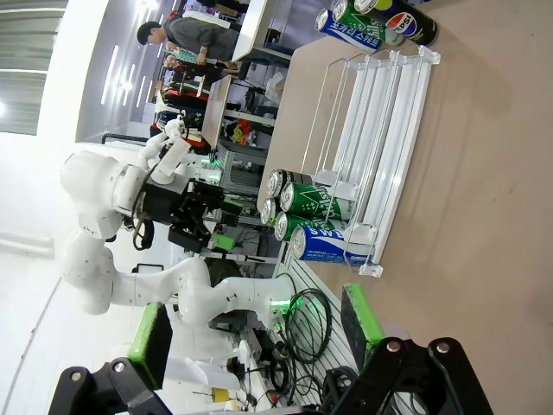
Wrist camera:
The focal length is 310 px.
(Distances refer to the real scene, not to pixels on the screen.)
As the crow flies, point column 473, row 137 to point column 174, row 102 is 378.3cm.
Point column 246, row 208 appears at a camera distance of 300.7cm.
Comparing point column 174, row 102 and point column 308, row 60, the smaller distance from the camera belongs to point column 308, row 60.
Along the camera's viewing axis, point column 280, row 284 is 107.7cm out.
Between point column 379, row 73 and point column 473, row 137, the lens is nearest to point column 473, row 137.
The depth of point column 123, row 255 is 359.6cm.
